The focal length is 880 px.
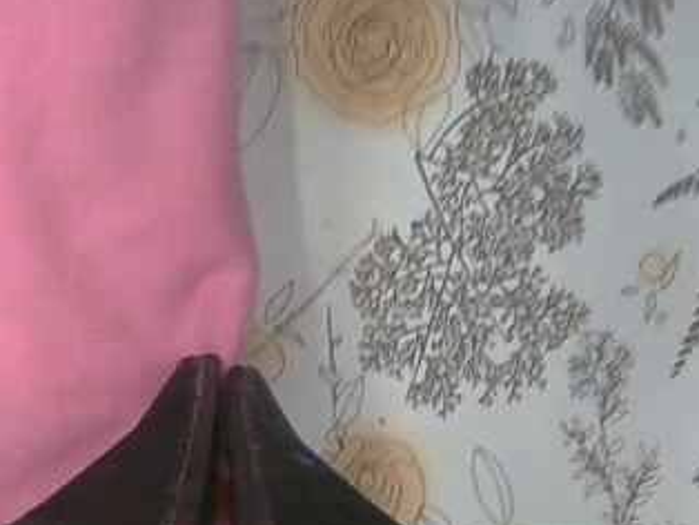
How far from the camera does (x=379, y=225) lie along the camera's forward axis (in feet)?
0.67

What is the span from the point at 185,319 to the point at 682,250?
139mm

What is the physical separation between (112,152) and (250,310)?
36mm

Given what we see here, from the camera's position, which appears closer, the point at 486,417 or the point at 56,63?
the point at 56,63

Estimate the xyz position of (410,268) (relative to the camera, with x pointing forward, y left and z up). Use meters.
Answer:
(0.208, -0.014, -0.001)

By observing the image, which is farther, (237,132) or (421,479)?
(421,479)

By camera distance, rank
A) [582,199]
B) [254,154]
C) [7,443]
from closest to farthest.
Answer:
[7,443]
[254,154]
[582,199]

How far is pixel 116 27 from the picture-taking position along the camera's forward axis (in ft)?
0.48

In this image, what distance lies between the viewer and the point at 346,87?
0.20 m

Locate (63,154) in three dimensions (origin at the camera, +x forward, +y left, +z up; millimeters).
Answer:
(143, 48, 18)

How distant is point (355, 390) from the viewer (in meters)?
0.20

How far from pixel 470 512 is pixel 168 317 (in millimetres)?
103

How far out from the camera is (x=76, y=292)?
0.469 ft

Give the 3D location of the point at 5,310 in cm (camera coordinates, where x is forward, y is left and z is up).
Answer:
(14.1, 5.8, -0.8)

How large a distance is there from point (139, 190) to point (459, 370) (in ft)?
0.32

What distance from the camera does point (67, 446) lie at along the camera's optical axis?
0.14 meters

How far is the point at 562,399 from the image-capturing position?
0.22 m

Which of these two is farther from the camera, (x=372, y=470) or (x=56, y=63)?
(x=372, y=470)

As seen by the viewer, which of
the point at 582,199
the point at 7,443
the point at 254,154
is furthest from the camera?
the point at 582,199

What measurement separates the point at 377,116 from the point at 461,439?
7.9cm

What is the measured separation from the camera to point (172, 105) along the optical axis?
150mm

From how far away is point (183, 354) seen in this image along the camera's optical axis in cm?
14.8

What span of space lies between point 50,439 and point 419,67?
0.394ft
